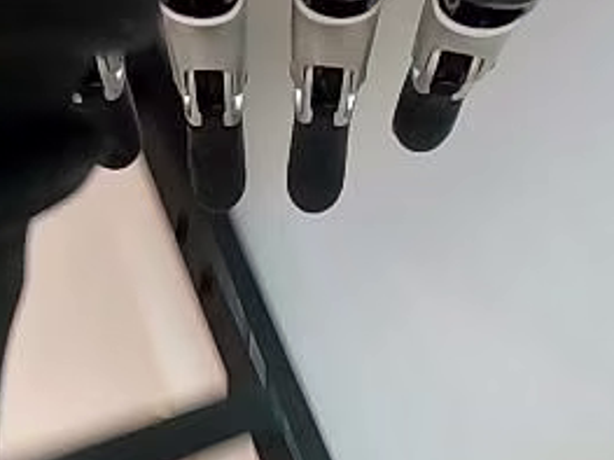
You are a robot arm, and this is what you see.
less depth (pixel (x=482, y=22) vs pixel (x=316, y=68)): pixel (x=482, y=22)
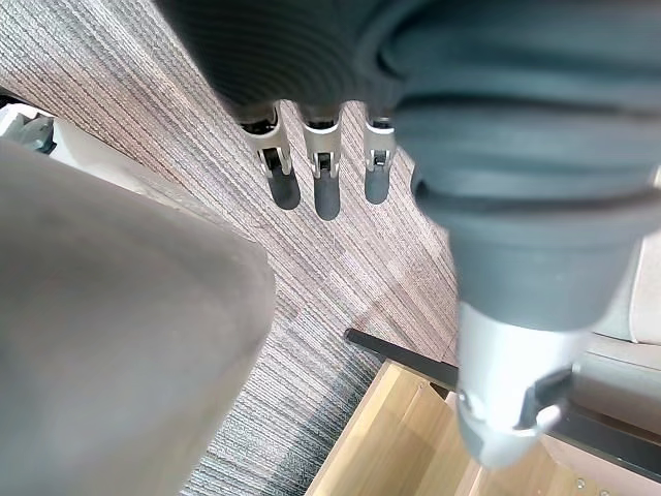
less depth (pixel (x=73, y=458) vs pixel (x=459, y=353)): pixel (x=459, y=353)
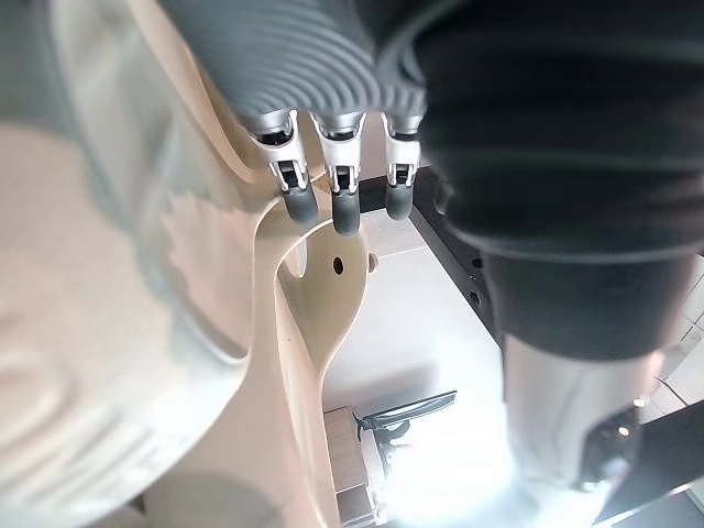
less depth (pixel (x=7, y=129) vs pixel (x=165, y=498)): pixel (x=7, y=129)
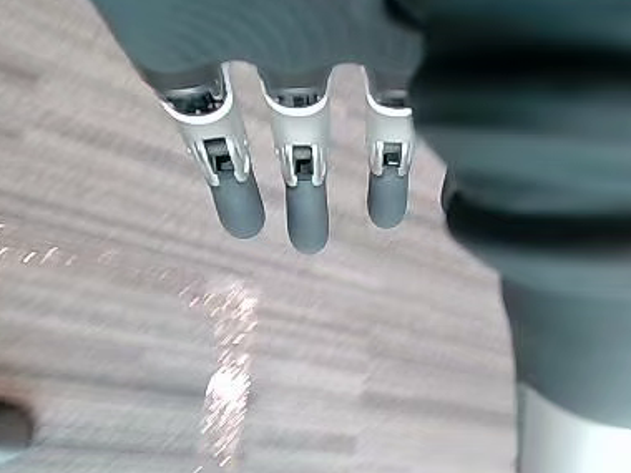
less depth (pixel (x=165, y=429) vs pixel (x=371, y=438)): pixel (x=165, y=429)
